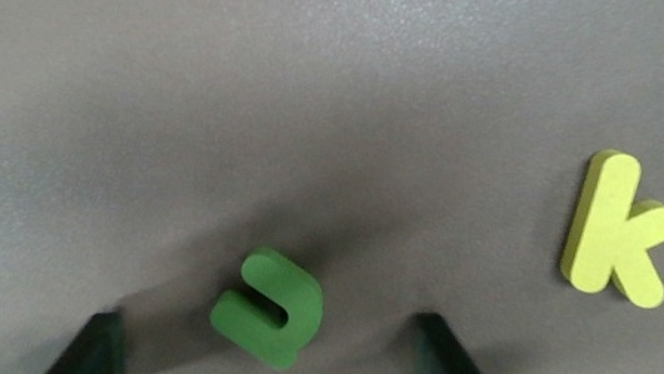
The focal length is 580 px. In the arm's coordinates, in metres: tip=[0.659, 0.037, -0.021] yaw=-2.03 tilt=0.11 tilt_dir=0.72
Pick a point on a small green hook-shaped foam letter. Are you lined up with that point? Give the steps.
Small green hook-shaped foam letter: pixel (271, 339)
Where the gripper would land: (269, 327)
Offset right in the image ≈ 0.004 m
Offset up in the image ≈ 0.006 m (measured parallel to the ground, though from here the point appears below the landing spot)
Image right, in the arm's axes = (cos(yaw), sin(yaw)) = (cos(-2.03), sin(-2.03)) = (-0.443, -0.896)
Image up, in the arm's axes = (-sin(yaw), cos(yaw)) = (0.896, -0.443)
Move = offset right × image right + offset up × image up = 0.004 × (-0.443, -0.896) + 0.006 × (0.896, -0.443) = (0.004, -0.006) m
New position = tip + move = (0.659, 0.037) + (0.004, -0.006) = (0.663, 0.031) m
Distance to move = √(0.004² + (-0.006)²) = 0.007 m
Lined up (within 0.02 m)? 0.007 < 0.02, so yes
